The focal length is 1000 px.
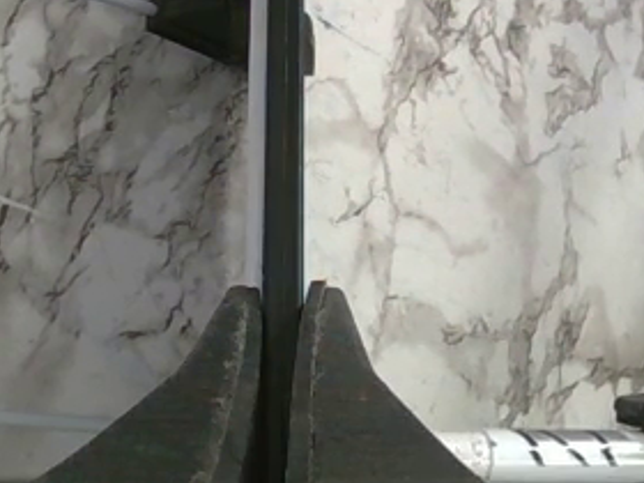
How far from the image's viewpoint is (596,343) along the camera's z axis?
19.46 inches

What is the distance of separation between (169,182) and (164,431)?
282 millimetres

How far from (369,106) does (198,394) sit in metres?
0.356

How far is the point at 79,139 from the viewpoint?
34.9 centimetres

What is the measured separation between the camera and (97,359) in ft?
1.077

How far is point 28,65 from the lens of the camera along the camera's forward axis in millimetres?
345

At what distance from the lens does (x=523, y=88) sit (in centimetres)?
52.4

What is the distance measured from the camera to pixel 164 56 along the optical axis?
38.2cm

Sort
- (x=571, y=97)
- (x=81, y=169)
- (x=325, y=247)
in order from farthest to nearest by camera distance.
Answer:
(x=571, y=97)
(x=325, y=247)
(x=81, y=169)

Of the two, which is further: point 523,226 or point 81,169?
point 523,226

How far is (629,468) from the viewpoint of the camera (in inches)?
7.36

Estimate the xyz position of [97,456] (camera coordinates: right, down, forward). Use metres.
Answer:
(-0.019, 0.018, 0.086)

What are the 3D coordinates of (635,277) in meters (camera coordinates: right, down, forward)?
(0.169, 0.019, 0.534)

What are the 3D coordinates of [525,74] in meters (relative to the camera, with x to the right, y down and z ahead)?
(0.110, -0.090, 0.530)

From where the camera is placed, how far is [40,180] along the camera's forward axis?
1.098 feet

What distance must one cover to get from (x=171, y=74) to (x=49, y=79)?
0.167ft

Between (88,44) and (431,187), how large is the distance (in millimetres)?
171

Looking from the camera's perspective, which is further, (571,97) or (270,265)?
(571,97)

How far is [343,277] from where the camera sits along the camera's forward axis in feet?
1.325

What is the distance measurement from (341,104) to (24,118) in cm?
14.9

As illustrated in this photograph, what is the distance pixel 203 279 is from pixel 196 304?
0.010m

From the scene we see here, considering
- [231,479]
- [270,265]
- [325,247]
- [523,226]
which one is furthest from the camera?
[523,226]
